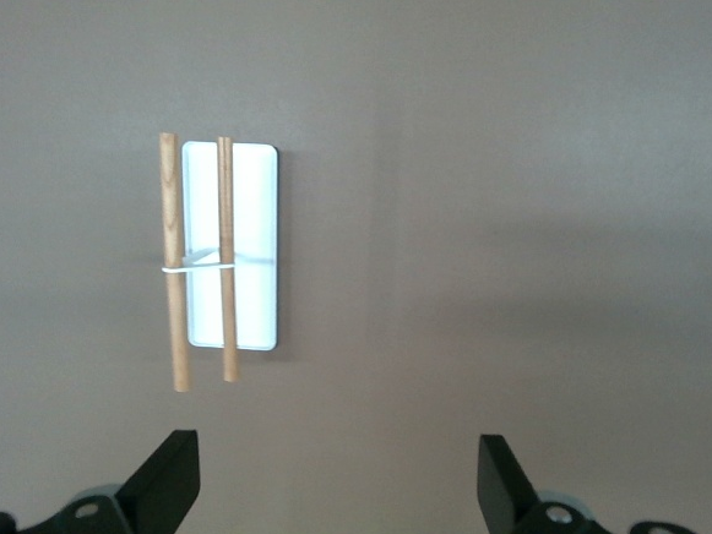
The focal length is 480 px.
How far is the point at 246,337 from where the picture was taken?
1.878 ft

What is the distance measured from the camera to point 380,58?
512mm

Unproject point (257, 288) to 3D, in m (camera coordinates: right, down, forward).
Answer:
(-0.115, 0.026, 0.562)

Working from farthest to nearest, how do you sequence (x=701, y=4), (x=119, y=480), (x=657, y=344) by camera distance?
(x=119, y=480) > (x=657, y=344) > (x=701, y=4)

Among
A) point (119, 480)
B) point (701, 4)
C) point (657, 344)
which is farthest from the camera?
point (119, 480)

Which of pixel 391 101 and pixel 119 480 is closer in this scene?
pixel 391 101

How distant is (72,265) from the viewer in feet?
1.90

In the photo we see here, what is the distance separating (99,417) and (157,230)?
0.26m

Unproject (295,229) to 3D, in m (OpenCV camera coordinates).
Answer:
(-0.069, -0.043, 0.551)

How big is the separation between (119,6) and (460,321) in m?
0.51

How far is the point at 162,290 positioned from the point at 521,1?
1.682 ft

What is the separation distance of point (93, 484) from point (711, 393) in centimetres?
79.5

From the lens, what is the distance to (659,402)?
0.56 metres

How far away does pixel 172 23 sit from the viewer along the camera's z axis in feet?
1.71

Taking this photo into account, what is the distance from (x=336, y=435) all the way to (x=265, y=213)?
11.36 inches

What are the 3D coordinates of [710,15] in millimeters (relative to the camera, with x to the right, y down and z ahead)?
(362, -258, 481)

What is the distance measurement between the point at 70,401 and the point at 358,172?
0.47 metres

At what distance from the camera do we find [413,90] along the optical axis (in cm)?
51.5

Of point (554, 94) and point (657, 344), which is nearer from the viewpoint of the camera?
point (554, 94)

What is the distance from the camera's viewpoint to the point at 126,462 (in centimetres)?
62.1

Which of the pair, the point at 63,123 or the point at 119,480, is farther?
the point at 119,480

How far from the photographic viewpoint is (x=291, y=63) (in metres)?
0.52

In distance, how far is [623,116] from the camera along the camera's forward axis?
505 mm
